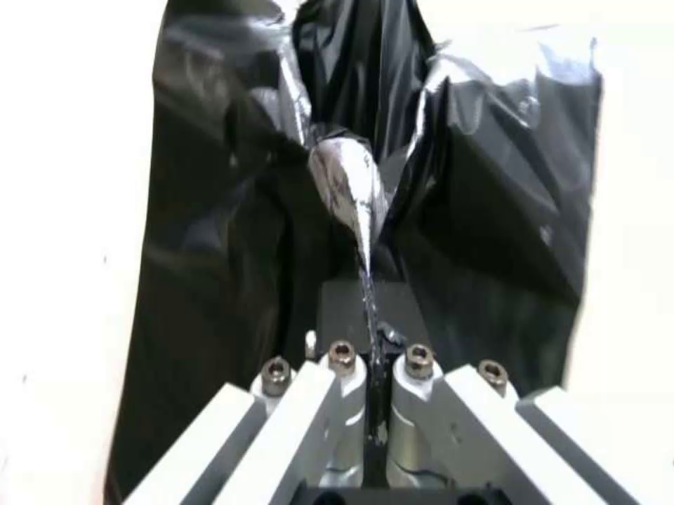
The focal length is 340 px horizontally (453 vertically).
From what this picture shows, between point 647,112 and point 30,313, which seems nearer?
point 647,112

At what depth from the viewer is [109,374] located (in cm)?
25.9

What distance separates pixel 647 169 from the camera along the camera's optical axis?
17.8 cm

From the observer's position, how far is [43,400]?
27.4 cm

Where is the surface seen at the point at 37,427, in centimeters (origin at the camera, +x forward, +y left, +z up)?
(27.9, 24.3, -10.7)

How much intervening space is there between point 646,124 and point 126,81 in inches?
11.99

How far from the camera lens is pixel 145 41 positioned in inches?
8.55

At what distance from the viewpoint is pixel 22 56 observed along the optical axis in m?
0.235

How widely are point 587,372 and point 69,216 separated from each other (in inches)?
13.80

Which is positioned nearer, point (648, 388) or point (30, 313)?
point (648, 388)

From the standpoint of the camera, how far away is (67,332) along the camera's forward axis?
26.1 cm

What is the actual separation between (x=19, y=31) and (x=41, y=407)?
0.696 ft

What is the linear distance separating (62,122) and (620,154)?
347 mm

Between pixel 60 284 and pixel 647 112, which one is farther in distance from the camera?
pixel 60 284

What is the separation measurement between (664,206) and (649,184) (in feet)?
0.039

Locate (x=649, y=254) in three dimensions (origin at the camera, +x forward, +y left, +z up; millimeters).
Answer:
(184, -171, -1)

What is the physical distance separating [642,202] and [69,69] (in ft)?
1.164

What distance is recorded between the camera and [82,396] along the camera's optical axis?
267 mm

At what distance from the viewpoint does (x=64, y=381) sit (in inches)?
10.55

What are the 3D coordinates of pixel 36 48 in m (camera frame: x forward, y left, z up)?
(0.231, 0.202, 0.104)

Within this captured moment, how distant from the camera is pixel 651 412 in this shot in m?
0.194
